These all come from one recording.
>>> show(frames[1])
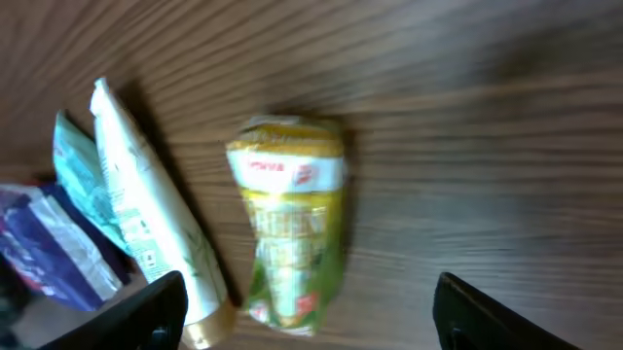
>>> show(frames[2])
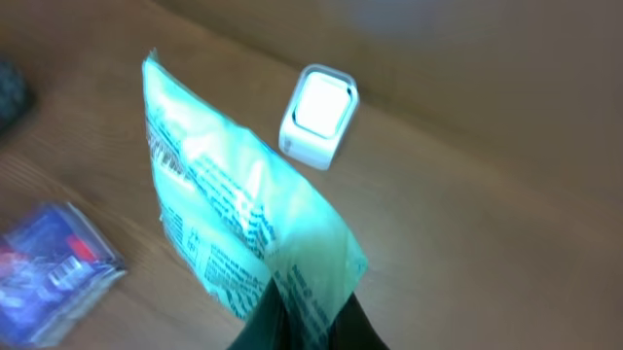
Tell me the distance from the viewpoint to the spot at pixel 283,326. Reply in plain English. 6.7cm, roughly.
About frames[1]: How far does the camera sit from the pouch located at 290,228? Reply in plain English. Its depth is about 15.9cm.
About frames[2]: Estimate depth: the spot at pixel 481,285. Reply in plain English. Maybe 45.8cm.
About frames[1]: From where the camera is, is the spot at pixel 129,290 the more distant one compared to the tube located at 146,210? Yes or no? Yes.
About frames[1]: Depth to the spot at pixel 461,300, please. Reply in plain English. Its depth is about 7.8cm.
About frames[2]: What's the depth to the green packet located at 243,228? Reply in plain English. Close to 8.9cm.
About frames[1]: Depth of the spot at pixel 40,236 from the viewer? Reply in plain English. The depth is 27.8cm.
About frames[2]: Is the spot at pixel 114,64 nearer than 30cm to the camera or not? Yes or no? No.
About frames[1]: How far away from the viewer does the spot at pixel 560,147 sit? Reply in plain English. The spot at pixel 560,147 sits about 13.2cm away.
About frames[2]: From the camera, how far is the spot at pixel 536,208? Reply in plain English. 50.9cm, roughly.
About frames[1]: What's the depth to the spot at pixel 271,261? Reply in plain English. 17.0cm, roughly.
